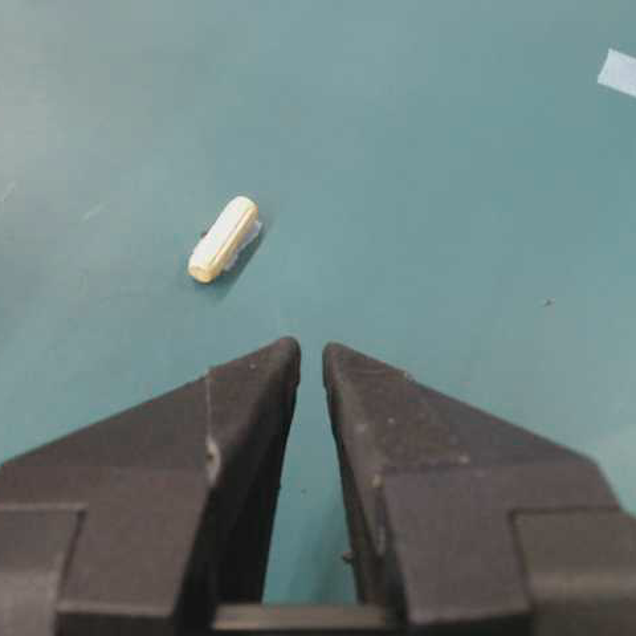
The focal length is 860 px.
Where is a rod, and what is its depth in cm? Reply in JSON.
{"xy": [224, 239], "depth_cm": 20.0}
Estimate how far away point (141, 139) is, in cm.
22.0
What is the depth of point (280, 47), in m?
0.247
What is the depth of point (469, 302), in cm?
21.5
